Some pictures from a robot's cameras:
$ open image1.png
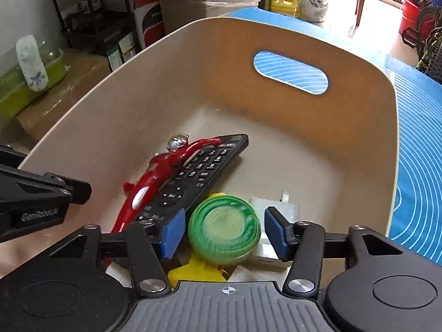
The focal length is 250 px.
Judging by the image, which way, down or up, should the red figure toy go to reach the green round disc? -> down
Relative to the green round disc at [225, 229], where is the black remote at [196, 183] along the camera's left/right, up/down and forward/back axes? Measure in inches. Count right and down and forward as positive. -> -0.9, -1.0, 1.5
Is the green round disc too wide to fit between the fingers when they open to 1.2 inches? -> Yes.
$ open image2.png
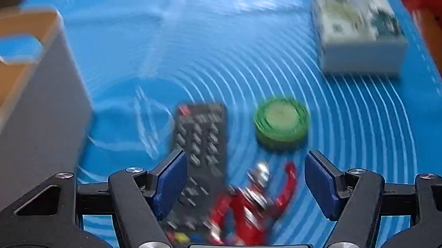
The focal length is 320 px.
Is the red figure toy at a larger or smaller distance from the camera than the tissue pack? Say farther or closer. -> closer
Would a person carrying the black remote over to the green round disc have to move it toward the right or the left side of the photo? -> right
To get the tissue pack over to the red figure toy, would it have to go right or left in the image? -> left
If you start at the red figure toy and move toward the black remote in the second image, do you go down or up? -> up
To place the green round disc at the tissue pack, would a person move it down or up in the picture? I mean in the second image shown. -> up
